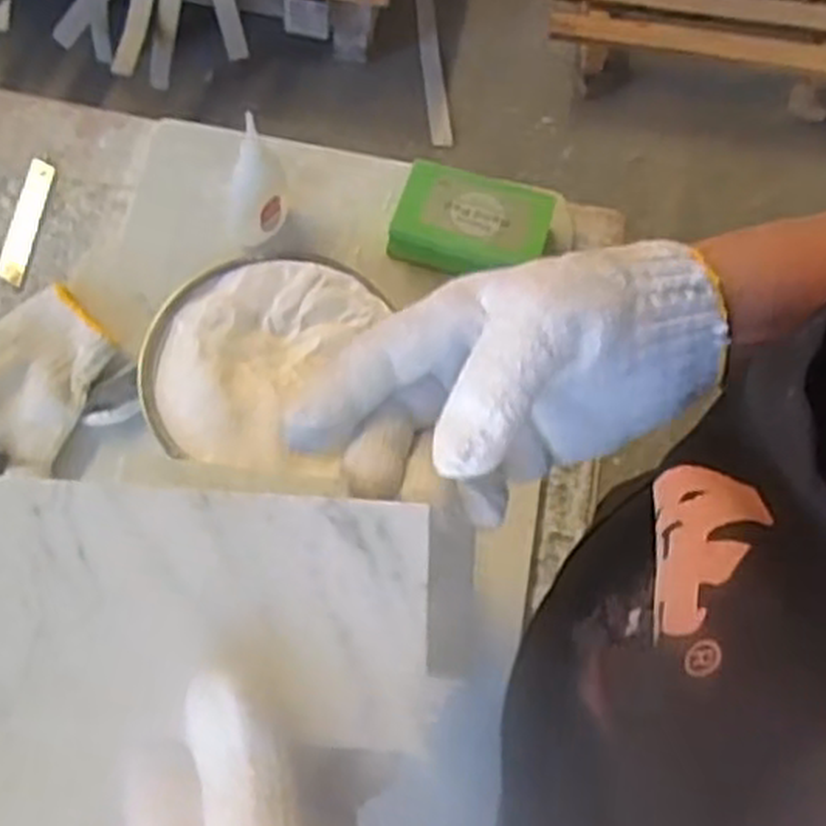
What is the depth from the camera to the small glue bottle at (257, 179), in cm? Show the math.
Edge pixels: (249, 110), (249, 248)
Physical span parallel to the image plane ~ 8.2 cm
Span in the image = 248 - 110 = 138 px
Focal length ~ 920 px
Depth = focal length * physical span / span in the image = 920 * 8.2 / 138 = 54.7 cm
